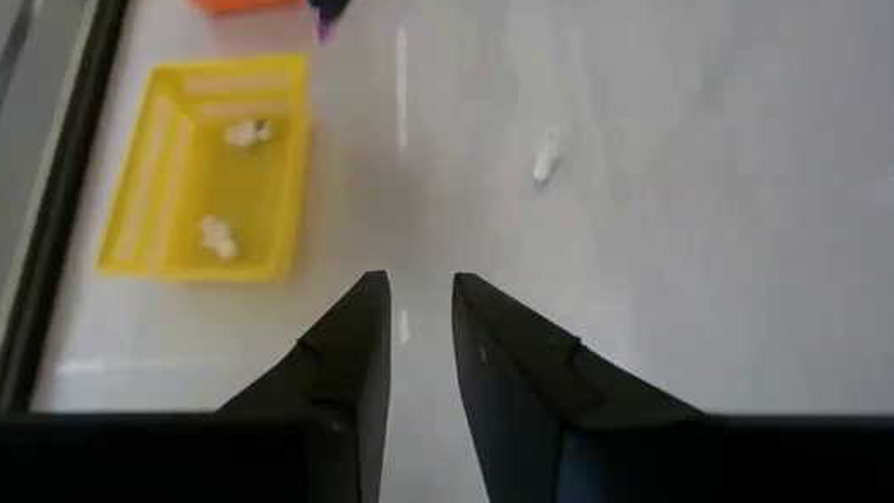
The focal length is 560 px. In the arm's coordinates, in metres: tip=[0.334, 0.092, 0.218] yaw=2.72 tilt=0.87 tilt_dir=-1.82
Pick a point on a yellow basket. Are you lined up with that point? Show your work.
Yellow basket: at (193, 177)
Going straight down, the gripper lands at: (475, 427)
Offset right in the image ~ -0.183 m
Offset up in the image ~ 0.168 m
Image right, in the arm's axes = (cos(yaw), sin(yaw)) = (cos(2.72), sin(2.72)) = (-0.912, 0.409)
Image up, in the arm's axes = (-sin(yaw), cos(yaw)) = (-0.409, -0.912)
Move = offset right * image right + offset up * image up = -0.183 * (-0.912, 0.409) + 0.168 * (-0.409, -0.912) = (0.098, -0.228) m
New position = tip + move = (0.334, 0.092) + (0.098, -0.228) = (0.432, -0.136) m
Length of the move = sqrt(0.098**2 + (-0.228)**2) = 0.248 m
Lined up (within 0.02 m)? 0.248 >= 0.02, so no
